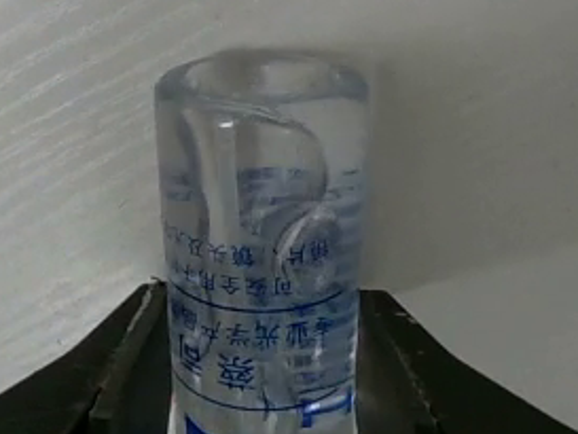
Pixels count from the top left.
Query: How far from the camera would you say the point at (x=555, y=329) is? No need to be exact.
Result: 6 inches
Query: Not the pixel distance, the real one: how far is the point at (x=555, y=329) from the point at (x=212, y=341)? No need to be exact.
Result: 3 inches
Query: Let me know the depth of the point at (x=371, y=339). No need to be exact.
Result: 5 inches
Query: Less than 10 inches from the camera: is that where the point at (x=159, y=47) is? True or false?
Result: true
Query: I want to know how far the point at (x=504, y=32) is from the camera. No need to be exact.
Result: 5 inches
Query: Distance from the point at (x=371, y=339) to the point at (x=43, y=352)? No need to be exact.
Result: 3 inches
Query: How far back from the lens is the point at (x=212, y=341)? No need to be exact.
Result: 5 inches
Query: quick check: the point at (x=396, y=363) or the point at (x=43, y=352) closer to cam?
Result: the point at (x=396, y=363)
